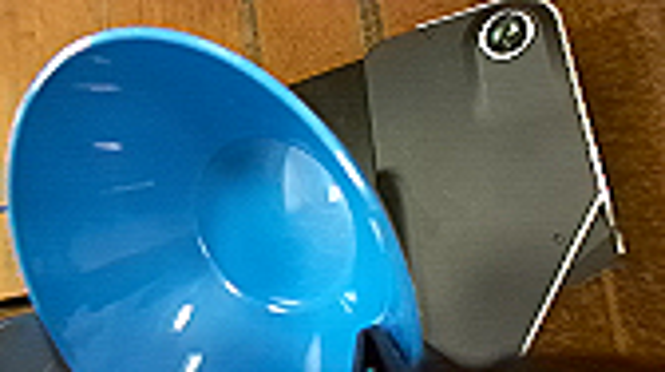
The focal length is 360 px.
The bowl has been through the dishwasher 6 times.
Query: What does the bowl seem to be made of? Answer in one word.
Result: Plastic
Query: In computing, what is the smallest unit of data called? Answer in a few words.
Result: A bit
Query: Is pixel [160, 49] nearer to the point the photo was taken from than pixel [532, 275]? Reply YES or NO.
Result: YES
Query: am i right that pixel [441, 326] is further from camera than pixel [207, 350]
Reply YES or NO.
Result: YES
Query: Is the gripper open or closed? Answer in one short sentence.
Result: Not enough of the gripper can be seen to tell whether it is open or closed.
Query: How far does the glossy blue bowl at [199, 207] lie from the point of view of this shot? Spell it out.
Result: one hundred seventy-five millimetres
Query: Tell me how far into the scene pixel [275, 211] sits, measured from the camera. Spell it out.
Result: one hundred sixty-three millimetres
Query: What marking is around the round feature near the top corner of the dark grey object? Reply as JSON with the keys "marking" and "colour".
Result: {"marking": "ring", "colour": "white"}
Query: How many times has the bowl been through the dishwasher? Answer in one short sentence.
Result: The bowl has been through the dishwasher 6 times.
